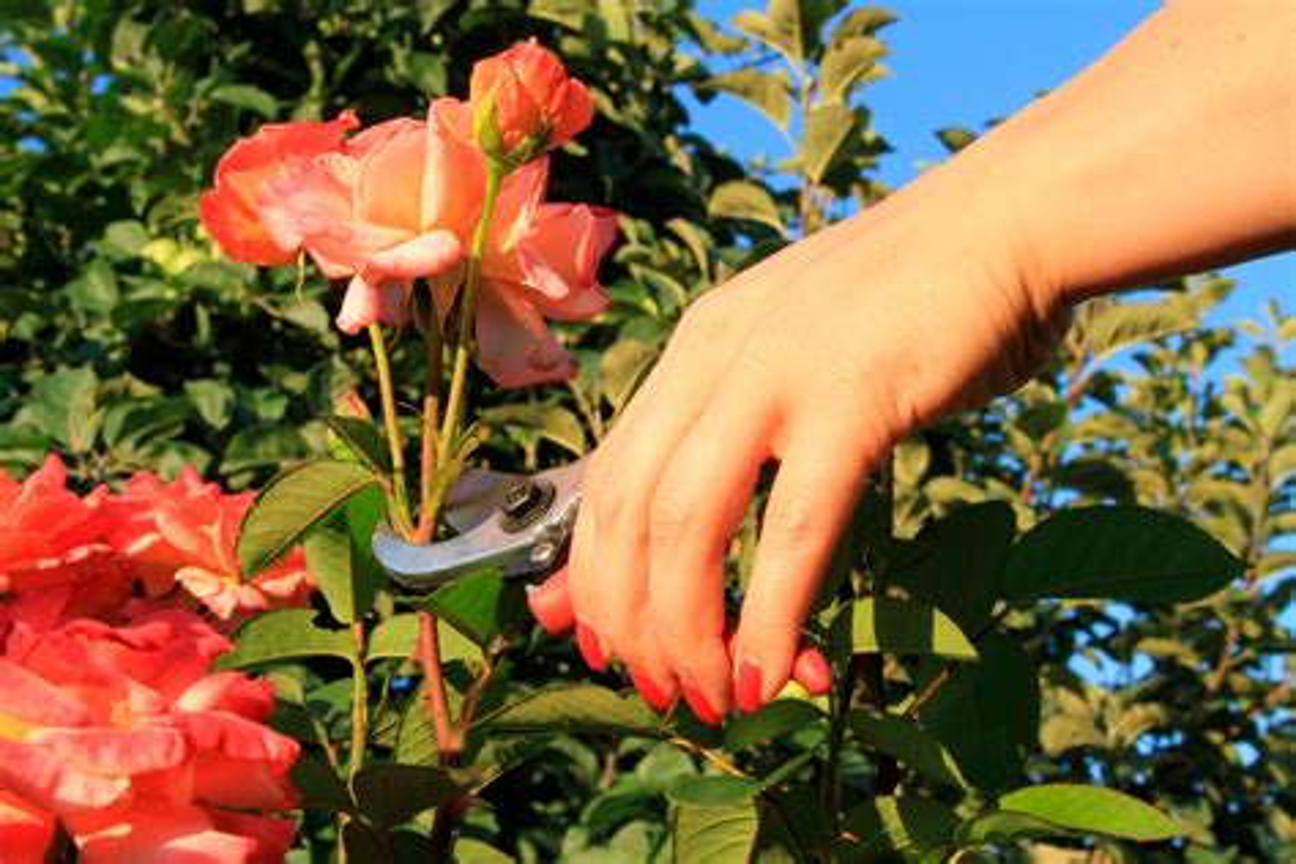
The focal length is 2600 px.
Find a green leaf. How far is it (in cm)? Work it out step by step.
Pixel: (1116, 559)
Opposite edges: (1010, 559), (1242, 564)
Size in the image = sqrt((1242 - 1010)**2 + (564 - 559)**2) = 232 px
True size ~ 7.0 cm
Distance from the camera = focal length * true size / size in the image = 2600 * 7.0 / 232 = 78.4 cm
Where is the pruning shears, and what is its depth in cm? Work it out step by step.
Pixel: (493, 529)
Opposite edges: (386, 570), (578, 493)
Size in the image = sqrt((578 - 386)**2 + (570 - 493)**2) = 207 px
True size ~ 6.2 cm
Distance from the camera = focal length * true size / size in the image = 2600 * 6.2 / 207 = 77.9 cm
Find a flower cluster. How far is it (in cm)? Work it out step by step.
Pixel: (430, 209)
Opposite edges: (206, 192), (611, 231)
Size in the image = sqrt((611 - 206)**2 + (231 - 192)**2) = 407 px
True size ~ 12.9 cm
Distance from the camera = focal length * true size / size in the image = 2600 * 12.9 / 407 = 82.4 cm
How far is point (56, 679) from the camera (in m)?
0.73
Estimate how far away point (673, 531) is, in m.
0.63
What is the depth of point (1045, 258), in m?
0.62
